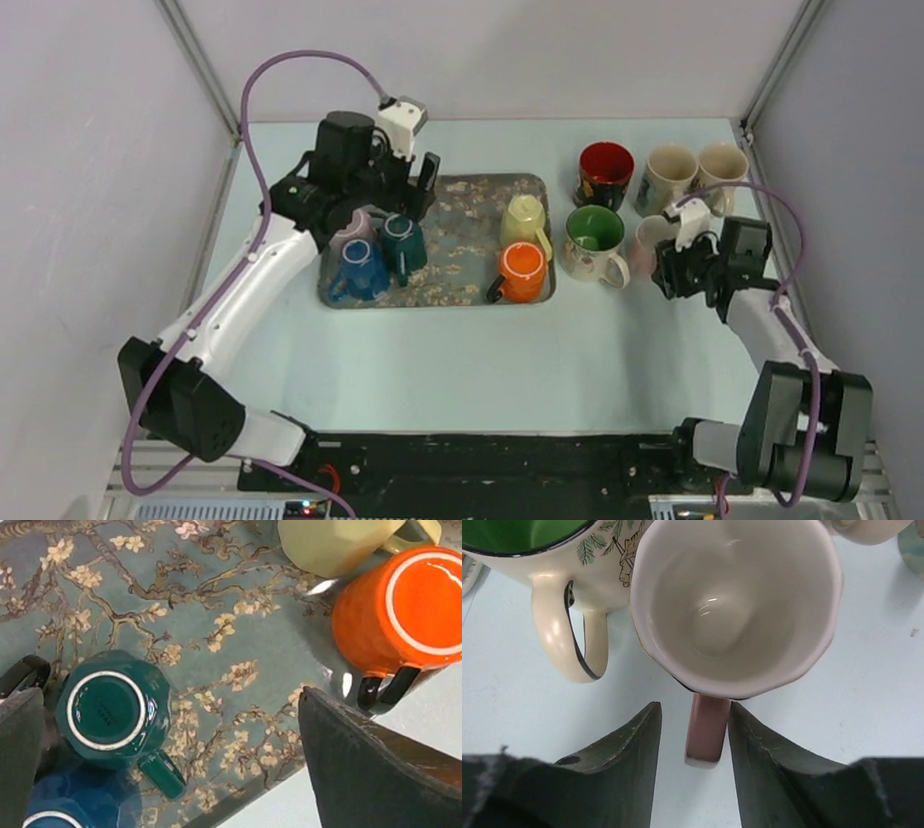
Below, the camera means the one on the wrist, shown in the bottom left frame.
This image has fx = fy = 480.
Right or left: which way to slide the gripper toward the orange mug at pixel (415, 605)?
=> right
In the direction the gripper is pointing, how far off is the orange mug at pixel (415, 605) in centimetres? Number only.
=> 13.8
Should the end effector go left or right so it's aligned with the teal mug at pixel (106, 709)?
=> left
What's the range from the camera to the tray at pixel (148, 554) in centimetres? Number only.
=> 41.0
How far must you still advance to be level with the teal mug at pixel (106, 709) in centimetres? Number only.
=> 6.8
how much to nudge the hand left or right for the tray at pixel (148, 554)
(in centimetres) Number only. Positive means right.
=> -2.1
